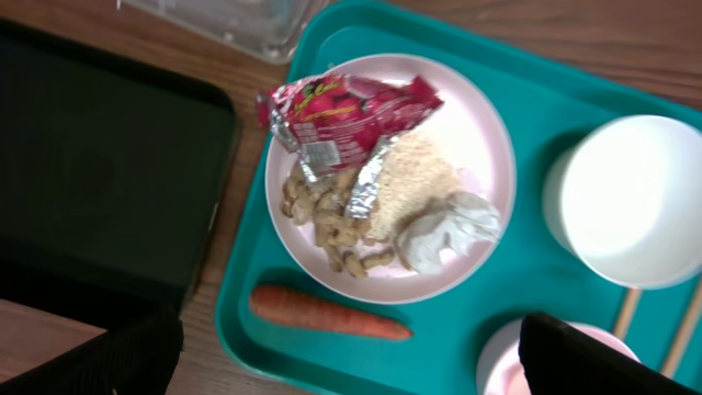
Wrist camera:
Is the white bowl @ 622,187 less than 10 centimetres from where the fingers end? Yes or no?
=> no
